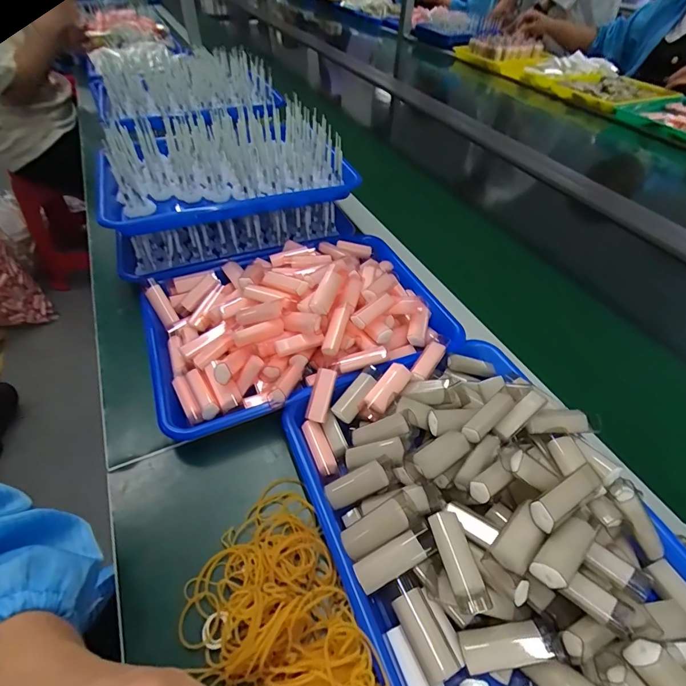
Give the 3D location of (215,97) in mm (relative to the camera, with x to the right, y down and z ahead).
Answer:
(-230, -442, 722)

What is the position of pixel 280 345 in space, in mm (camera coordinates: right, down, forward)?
(-63, 3, 401)

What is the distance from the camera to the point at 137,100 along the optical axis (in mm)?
725

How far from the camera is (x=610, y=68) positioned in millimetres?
1162

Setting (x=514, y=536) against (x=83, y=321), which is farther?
(x=83, y=321)

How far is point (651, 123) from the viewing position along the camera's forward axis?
0.949 meters

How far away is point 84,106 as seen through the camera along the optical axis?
3.340ft

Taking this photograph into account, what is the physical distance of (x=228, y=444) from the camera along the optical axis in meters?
0.396

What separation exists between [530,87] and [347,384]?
49.77 inches

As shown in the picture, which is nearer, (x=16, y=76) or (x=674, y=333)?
(x=16, y=76)

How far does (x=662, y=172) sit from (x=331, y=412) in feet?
5.277

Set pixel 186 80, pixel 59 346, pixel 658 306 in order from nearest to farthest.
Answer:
pixel 186 80 < pixel 59 346 < pixel 658 306

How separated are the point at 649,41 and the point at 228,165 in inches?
55.07

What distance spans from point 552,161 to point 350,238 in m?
1.621

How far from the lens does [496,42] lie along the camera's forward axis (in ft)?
4.286

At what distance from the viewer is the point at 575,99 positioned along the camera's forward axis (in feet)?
3.590

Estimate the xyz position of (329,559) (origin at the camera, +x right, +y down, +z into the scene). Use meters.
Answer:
(-0.010, 0.169, 0.312)

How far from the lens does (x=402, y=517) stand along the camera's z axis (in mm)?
293

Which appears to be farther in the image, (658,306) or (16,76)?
(658,306)

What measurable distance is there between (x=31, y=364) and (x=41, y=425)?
0.203 m

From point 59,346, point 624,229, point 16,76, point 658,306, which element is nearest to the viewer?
point 16,76

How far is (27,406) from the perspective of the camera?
119.8cm

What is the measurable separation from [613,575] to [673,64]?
152.6 centimetres
